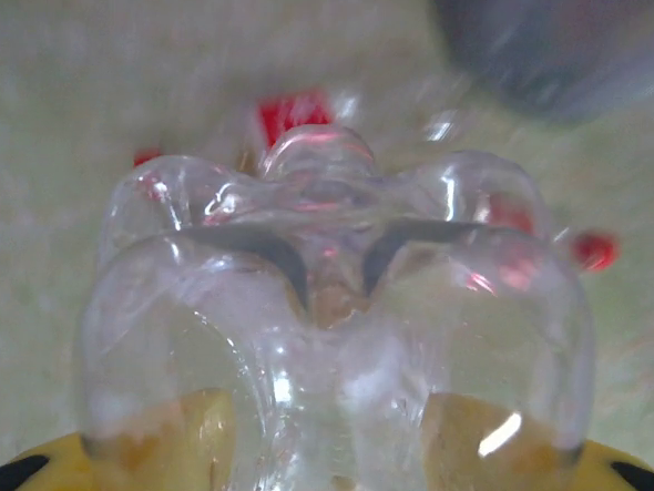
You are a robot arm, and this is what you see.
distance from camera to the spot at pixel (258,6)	35 centimeters
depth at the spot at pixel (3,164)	30 centimeters
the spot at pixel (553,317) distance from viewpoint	37 centimeters
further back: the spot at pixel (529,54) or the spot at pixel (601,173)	The spot at pixel (601,173)
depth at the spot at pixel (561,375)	36 centimeters
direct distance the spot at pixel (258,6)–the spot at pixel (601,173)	33 centimeters
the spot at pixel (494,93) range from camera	36 centimeters
